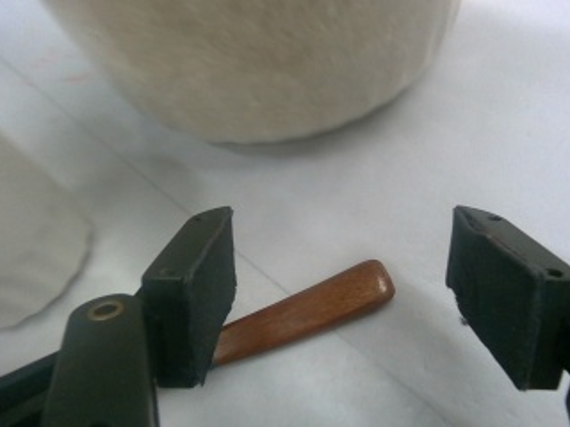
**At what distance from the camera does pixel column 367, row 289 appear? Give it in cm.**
12.6

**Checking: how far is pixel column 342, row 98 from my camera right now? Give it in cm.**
13.9

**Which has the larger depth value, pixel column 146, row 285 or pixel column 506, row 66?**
pixel column 506, row 66

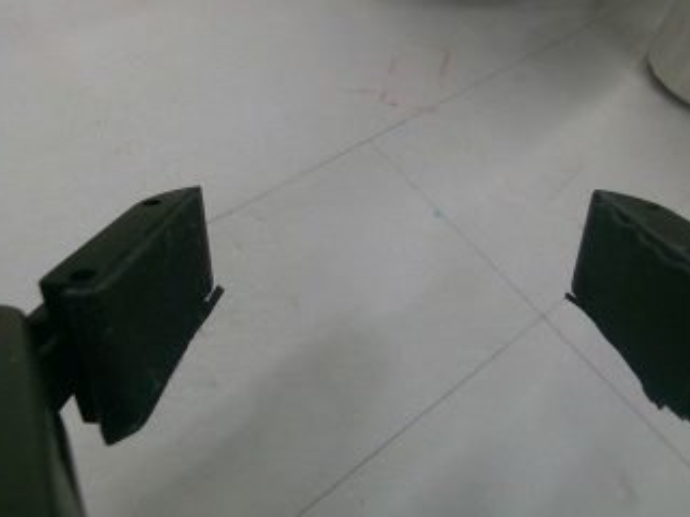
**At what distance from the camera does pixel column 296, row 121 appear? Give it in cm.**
18.9

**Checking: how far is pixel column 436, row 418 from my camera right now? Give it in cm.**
13.1

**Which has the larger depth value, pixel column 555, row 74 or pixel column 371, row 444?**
pixel column 555, row 74

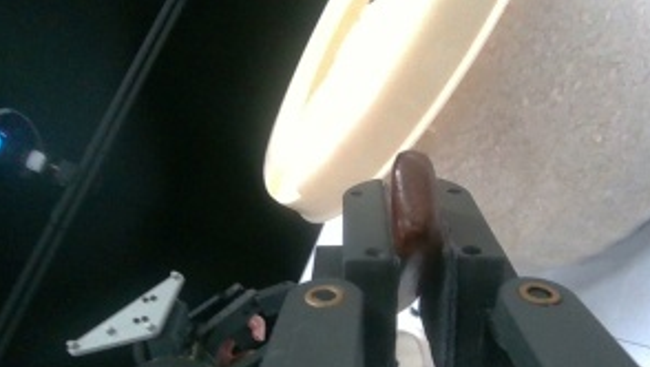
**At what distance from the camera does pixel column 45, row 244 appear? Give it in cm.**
107.6

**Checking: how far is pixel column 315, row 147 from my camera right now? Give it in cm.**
17.4

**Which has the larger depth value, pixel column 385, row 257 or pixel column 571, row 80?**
pixel column 571, row 80

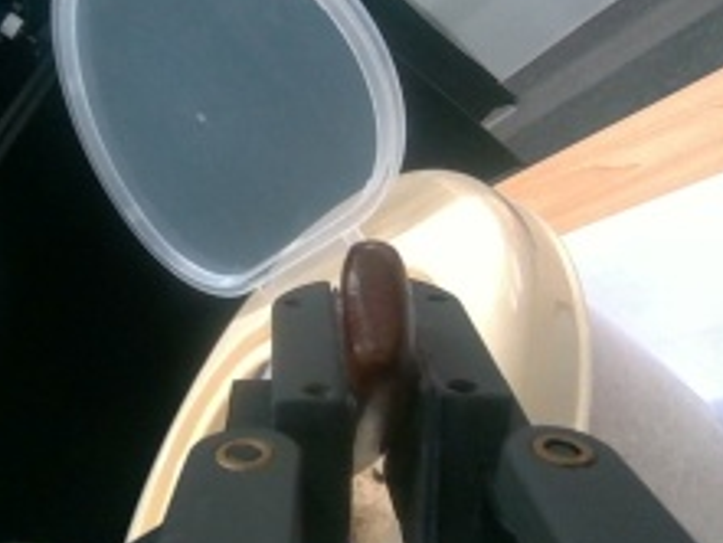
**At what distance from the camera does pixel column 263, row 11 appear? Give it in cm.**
19.5

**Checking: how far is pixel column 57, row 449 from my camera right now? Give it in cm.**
112.3

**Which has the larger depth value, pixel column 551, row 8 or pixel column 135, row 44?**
pixel column 551, row 8

